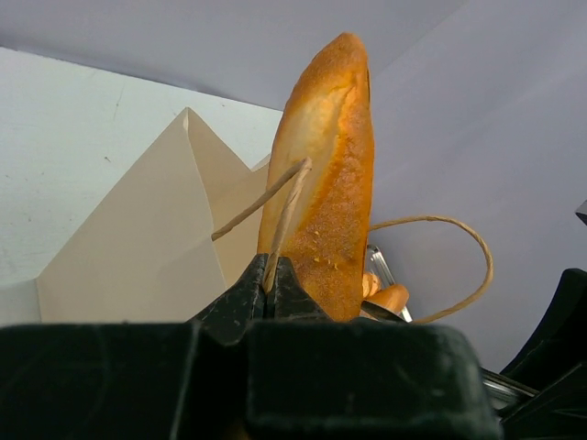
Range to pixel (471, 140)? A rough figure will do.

The depth is 78 cm.

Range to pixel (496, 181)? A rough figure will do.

The depth is 76 cm.

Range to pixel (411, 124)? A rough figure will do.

The depth is 87 cm.

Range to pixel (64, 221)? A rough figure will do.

The depth is 45 cm.

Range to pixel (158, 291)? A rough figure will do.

The depth is 23 cm.

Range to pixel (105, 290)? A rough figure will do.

The depth is 28 cm.

